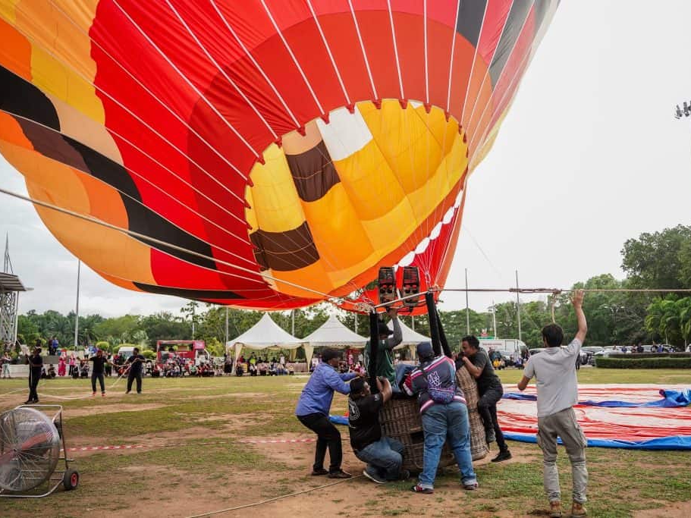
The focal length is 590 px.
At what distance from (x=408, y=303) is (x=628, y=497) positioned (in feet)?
11.6

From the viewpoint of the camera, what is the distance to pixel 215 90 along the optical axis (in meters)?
6.15

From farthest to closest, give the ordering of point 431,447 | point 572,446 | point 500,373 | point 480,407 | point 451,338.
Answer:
point 451,338 > point 500,373 > point 480,407 > point 431,447 > point 572,446

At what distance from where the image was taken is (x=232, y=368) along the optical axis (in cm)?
2874

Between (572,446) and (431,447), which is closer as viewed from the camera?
(572,446)

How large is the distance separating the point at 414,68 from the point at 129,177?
12.8 feet

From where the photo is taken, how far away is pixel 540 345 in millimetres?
71870

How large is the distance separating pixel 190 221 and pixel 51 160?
2036mm

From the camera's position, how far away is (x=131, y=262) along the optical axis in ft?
31.6

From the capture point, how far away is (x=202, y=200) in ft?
25.2

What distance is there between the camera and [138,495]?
4577mm

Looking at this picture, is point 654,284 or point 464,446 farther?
point 654,284

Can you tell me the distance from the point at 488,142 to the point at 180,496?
7192 mm

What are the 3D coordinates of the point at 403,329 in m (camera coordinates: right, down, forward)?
(2.73, 3.29, 27.69)

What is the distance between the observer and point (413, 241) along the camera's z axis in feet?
32.2

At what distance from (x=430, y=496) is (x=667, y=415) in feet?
17.3

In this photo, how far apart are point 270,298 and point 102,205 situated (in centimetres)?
341

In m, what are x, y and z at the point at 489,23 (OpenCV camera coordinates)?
(1.53, -2.50, 6.27)

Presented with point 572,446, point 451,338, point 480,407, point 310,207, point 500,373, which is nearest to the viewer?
point 572,446

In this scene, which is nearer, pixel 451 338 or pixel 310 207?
pixel 310 207

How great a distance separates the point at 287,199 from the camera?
906 cm

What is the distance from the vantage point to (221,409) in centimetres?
1067

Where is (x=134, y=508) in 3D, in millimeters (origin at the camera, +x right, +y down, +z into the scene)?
(-1471, 1742, 4191)
